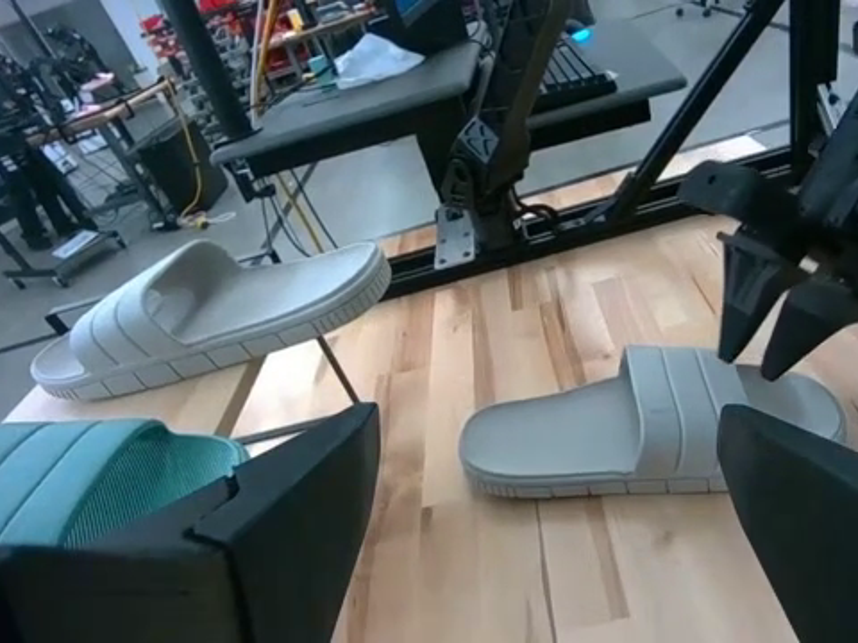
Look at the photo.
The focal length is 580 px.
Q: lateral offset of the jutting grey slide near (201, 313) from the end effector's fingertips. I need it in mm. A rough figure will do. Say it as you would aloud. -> left by two hundred fourteen millimetres
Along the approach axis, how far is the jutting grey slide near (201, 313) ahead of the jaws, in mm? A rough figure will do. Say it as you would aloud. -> two hundred seventy-four millimetres
